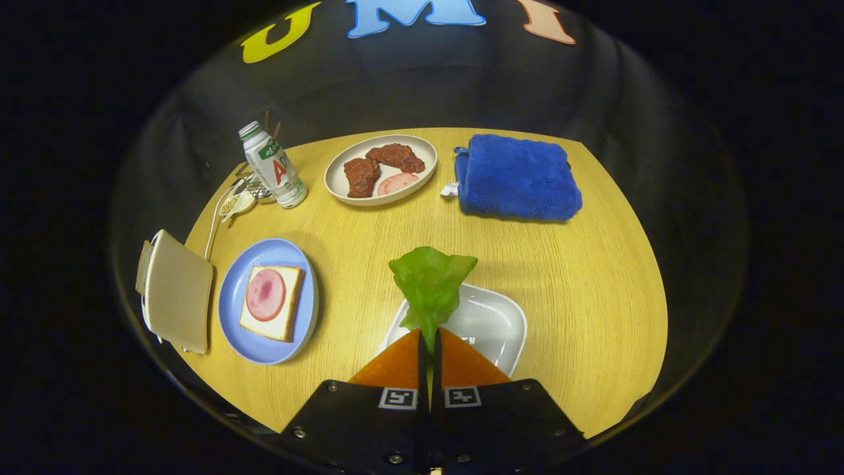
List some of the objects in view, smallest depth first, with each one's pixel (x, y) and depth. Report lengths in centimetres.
1. white bread slice: [281, 328]; 20.1 cm
2. white oval plate: [492, 322]; 21.2 cm
3. pink ham slice: [266, 292]; 22.5 cm
4. white green bottle: [266, 156]; 23.8 cm
5. blue folded towel: [498, 176]; 26.4 cm
6. pink ham slice: [394, 183]; 34.1 cm
7. brown fried meat: [362, 174]; 34.5 cm
8. white oval plate: [336, 182]; 35.9 cm
9. brown fried meat: [395, 155]; 37.6 cm

